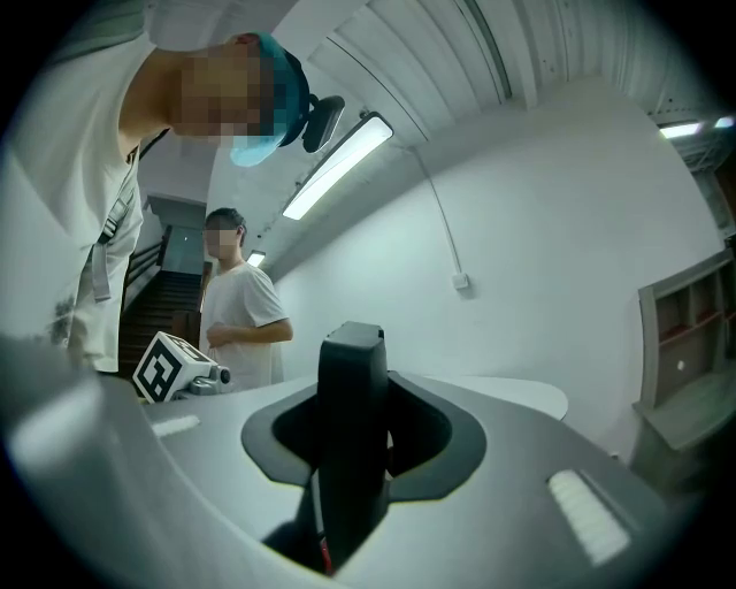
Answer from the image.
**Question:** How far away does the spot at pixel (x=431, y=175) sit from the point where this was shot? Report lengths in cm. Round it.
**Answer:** Estimated at 121 cm.

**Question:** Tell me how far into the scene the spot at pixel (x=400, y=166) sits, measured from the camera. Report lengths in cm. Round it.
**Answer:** Approximately 142 cm.

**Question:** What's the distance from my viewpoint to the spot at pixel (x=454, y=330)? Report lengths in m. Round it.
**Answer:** 1.06 m or so.

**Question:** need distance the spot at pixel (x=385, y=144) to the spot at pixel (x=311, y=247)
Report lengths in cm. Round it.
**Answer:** approx 170 cm

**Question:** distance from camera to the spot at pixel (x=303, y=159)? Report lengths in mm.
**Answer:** Its depth is about 1321 mm.

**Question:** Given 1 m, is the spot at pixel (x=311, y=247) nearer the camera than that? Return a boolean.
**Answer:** false

